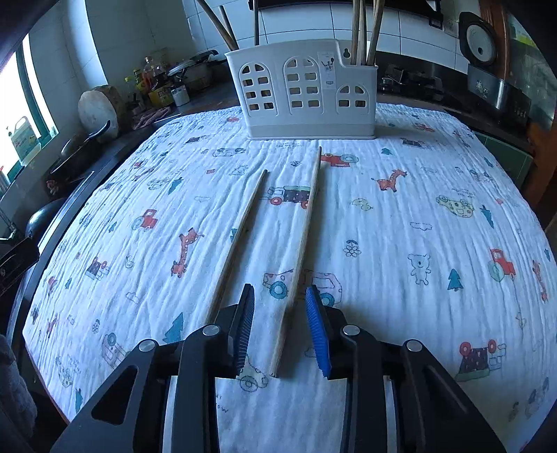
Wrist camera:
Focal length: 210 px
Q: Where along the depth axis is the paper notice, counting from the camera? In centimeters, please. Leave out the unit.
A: Not in this picture
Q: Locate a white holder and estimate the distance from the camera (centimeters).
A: (x=306, y=91), 22.5 cm
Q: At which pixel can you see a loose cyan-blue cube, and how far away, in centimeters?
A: No loose cyan-blue cube in view
